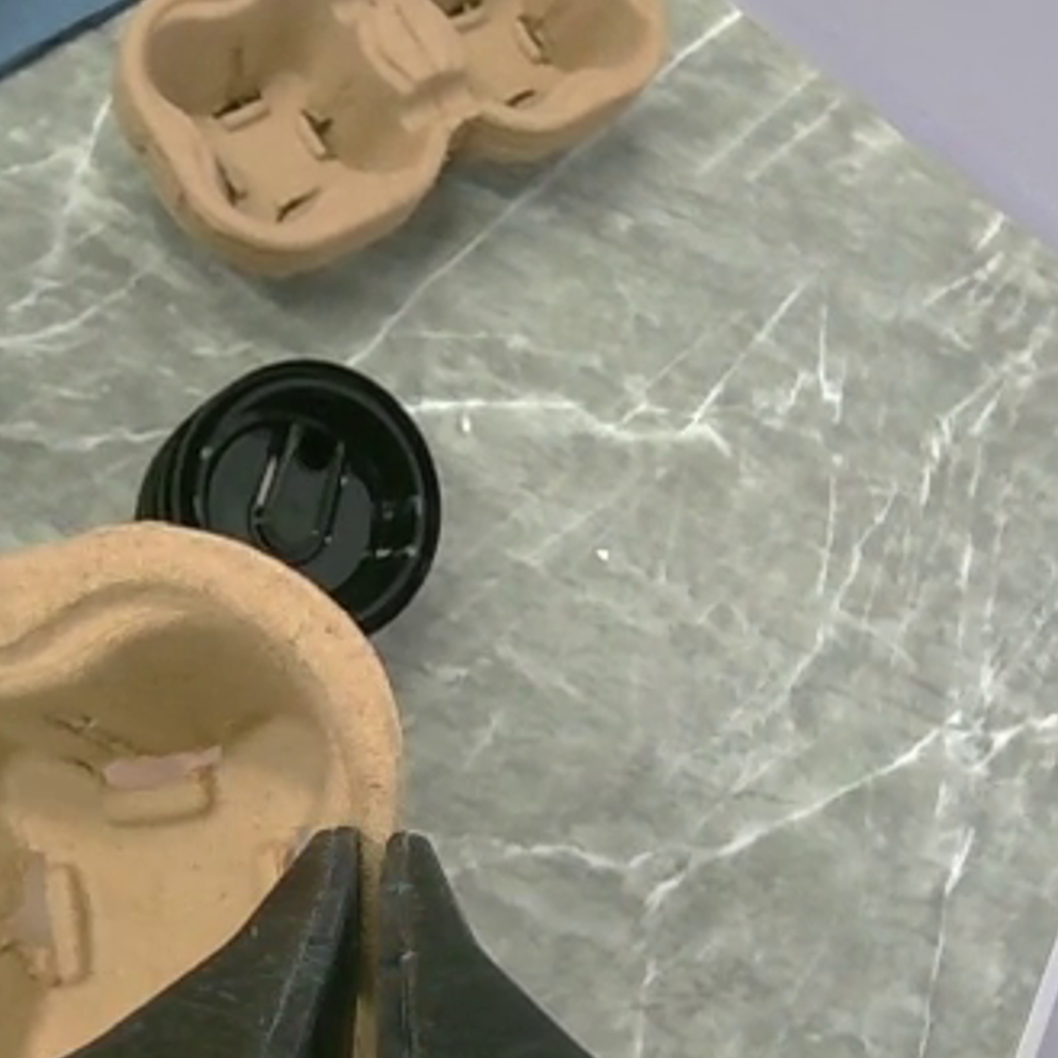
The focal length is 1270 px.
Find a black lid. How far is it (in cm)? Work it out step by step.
Location: (300, 464)
Endpoints: (190, 416), (438, 538)
Size in pixels = √((438 - 190)² + (538 - 416)²) = 276 px
Real size ≈ 8.9 cm
Depth = focal length × real size / size in pixels = 1270 × 8.9 / 276 = 41.0 cm
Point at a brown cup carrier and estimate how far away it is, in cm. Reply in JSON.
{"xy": [300, 88], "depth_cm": 48.5}
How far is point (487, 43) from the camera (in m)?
0.513
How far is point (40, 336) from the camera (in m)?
0.466
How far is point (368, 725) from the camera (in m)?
0.147
